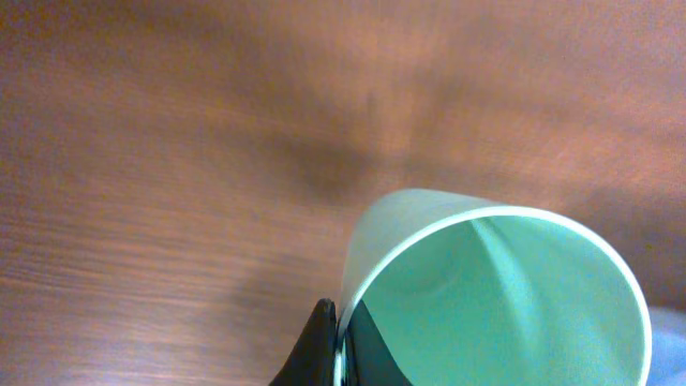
how far away is the point at column 195, row 323 from the camera in this shot
A: 200 millimetres B: 95 millimetres C: 420 millimetres
A: 200 millimetres

Does the point at column 115, row 48 appear deeper in the image than the point at column 599, row 212?
A: Yes B: No
B: No

Find the depth of the point at column 219, row 239.
A: 198 millimetres B: 432 millimetres C: 637 millimetres D: 292 millimetres
A: 198 millimetres

